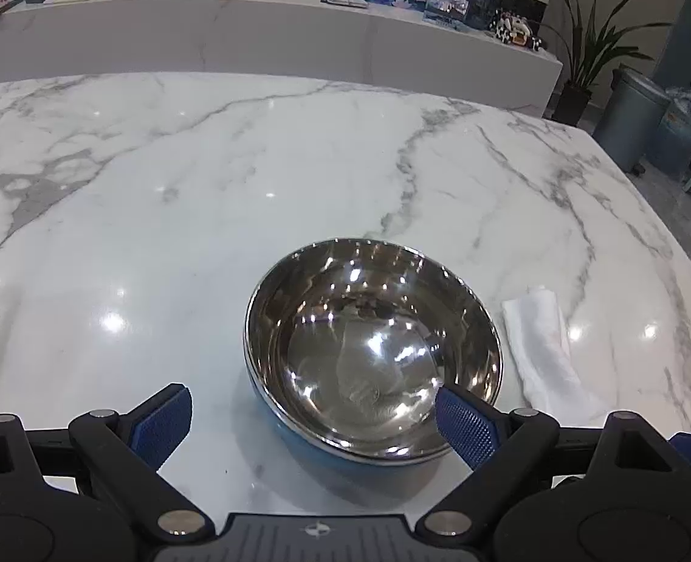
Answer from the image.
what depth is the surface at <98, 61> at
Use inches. 46.6
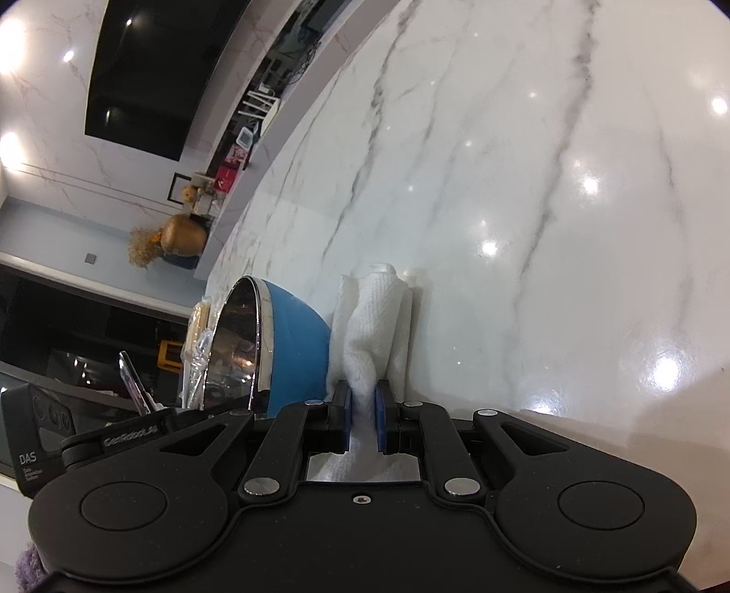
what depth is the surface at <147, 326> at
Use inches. 96.9
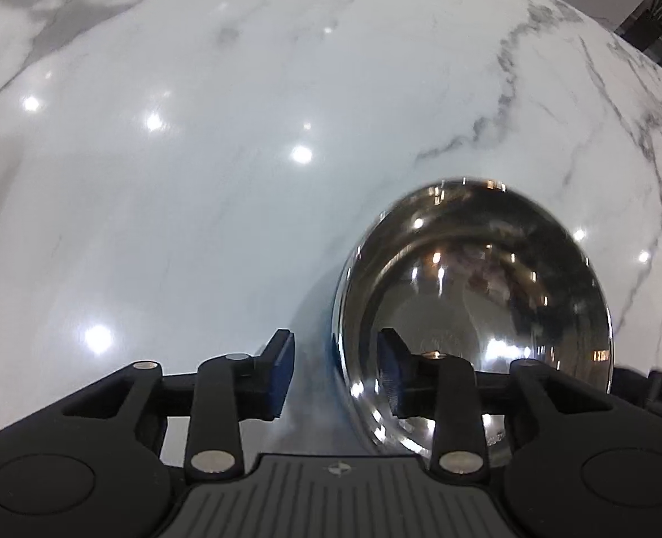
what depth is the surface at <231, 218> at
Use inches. 7.9
